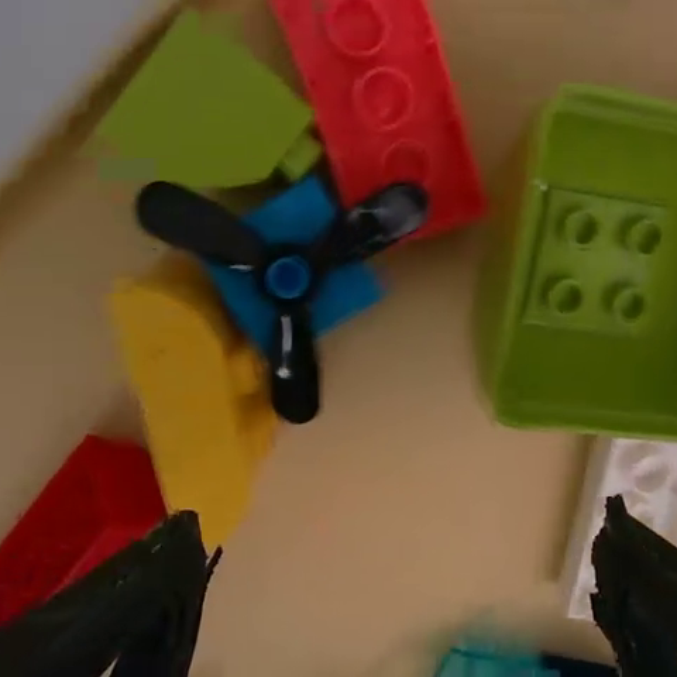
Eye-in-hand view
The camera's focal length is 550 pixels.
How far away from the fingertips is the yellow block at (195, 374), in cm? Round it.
6

